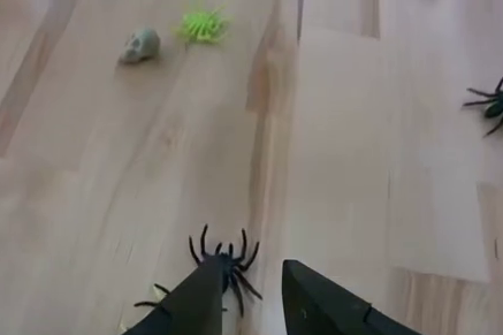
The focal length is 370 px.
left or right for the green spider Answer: Left.
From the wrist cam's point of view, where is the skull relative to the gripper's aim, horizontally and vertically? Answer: 49 millimeters left / 68 millimeters up.
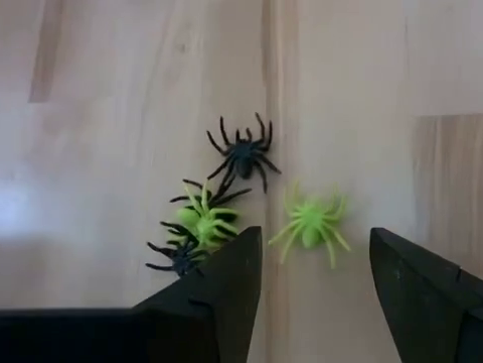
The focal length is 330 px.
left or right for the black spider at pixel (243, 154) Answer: Left.
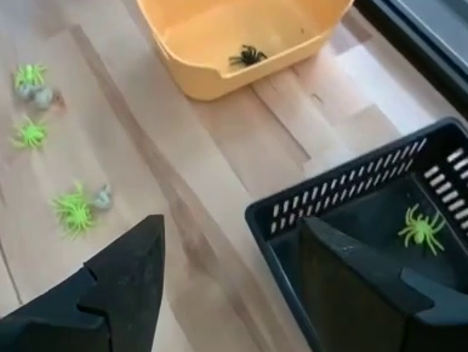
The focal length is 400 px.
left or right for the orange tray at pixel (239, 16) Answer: Right.
